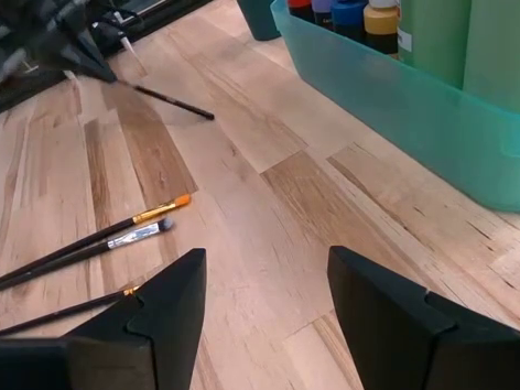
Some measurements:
<question>Which way does the silver ferrule at pixel <145, 231> have to go in the picture to reach the green tray at pixel <505, 154>? Up or down?</question>
<answer>Up</answer>
<question>To bring the green tray at pixel <505, 154> to the silver ferrule at pixel <145, 231>, is the motion to the right or to the left in the image?</question>
<answer>Left</answer>
<question>Hey, the gripper's getting a bit close to the long dark handle at pixel <89, 240> — which way should it scoot sideways to line up?</question>
<answer>Left</answer>
